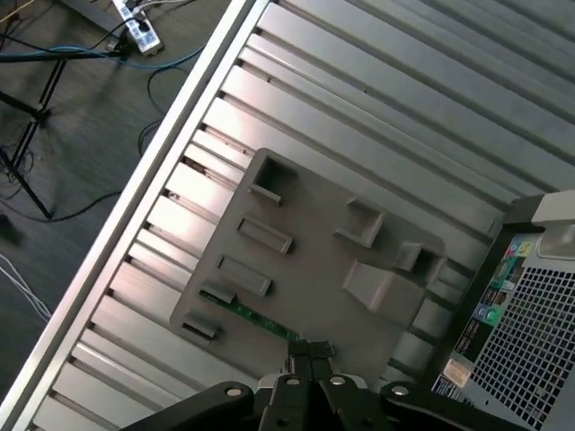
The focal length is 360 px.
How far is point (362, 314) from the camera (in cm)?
36.0
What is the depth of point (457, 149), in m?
0.37
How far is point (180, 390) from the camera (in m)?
0.36
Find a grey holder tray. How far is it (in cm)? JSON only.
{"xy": [304, 259], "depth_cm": 36.0}
